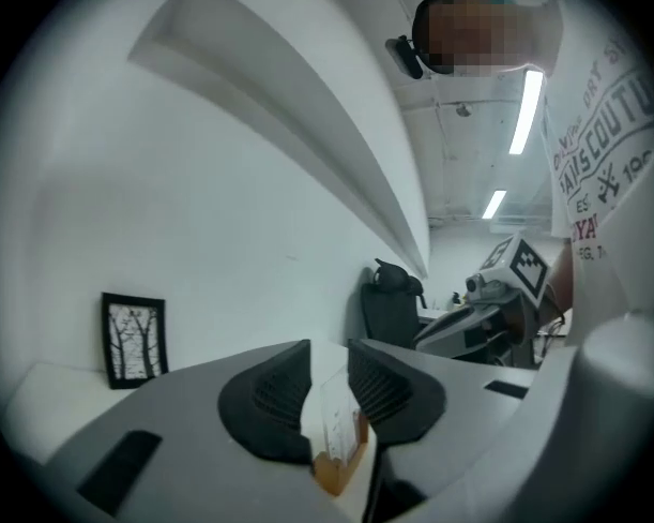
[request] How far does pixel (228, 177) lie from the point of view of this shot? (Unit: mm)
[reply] 293 millimetres.
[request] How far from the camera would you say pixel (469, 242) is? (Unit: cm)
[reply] 343 centimetres.
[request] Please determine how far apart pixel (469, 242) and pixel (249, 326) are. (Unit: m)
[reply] 5.03 metres.
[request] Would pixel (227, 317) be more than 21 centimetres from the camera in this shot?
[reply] Yes.
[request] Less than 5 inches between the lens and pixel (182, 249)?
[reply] No.
